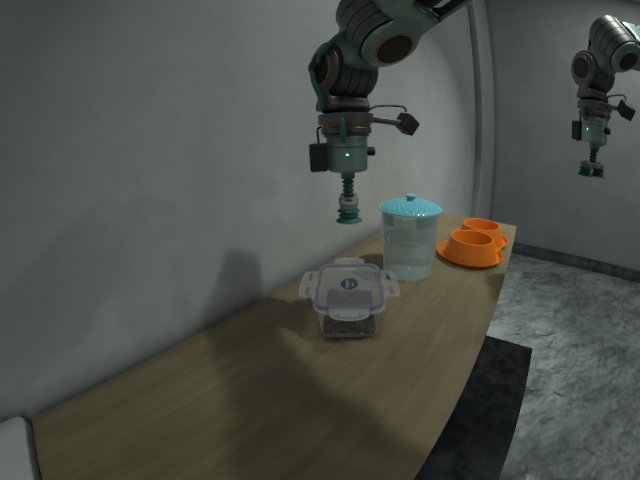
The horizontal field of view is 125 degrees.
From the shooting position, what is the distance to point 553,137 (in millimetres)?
1948

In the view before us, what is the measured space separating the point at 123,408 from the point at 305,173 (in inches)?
20.27

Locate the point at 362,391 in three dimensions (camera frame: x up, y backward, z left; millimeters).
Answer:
(-181, -316, -51)

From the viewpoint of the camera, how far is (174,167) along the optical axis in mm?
369

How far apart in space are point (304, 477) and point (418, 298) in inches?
14.36

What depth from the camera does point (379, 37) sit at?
231mm

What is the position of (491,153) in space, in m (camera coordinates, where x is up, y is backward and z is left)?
(0.781, -2.253, -1.549)

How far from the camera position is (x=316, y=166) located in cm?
35.5

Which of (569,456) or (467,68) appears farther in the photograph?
(467,68)

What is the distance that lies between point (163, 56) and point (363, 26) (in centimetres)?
27.4

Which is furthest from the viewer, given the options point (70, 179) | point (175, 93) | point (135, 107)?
point (175, 93)

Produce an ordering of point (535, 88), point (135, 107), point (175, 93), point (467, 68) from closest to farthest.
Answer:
point (135, 107)
point (175, 93)
point (467, 68)
point (535, 88)

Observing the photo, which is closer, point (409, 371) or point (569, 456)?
point (409, 371)

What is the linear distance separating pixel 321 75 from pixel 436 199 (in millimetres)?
1096

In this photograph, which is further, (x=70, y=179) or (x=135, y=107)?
(x=135, y=107)

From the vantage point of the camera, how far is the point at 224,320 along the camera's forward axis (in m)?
0.467

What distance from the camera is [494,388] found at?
2.527ft

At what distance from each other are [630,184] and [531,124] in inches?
45.11

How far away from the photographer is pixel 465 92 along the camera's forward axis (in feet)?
4.868

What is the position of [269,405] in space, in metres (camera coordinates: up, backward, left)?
(-0.193, -0.301, 0.059)

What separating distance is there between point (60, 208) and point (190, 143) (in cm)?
20.5

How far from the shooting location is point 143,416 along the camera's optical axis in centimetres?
26.6

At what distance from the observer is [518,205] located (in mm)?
2379
